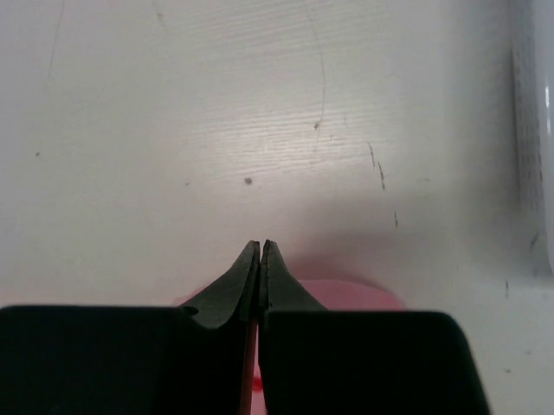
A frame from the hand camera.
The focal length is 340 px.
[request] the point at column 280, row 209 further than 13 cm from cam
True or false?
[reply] True
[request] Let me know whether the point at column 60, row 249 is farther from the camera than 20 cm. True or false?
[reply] True
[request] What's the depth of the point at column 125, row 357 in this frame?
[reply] That's 3.1 cm.
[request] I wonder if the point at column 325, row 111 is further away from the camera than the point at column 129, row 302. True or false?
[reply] False
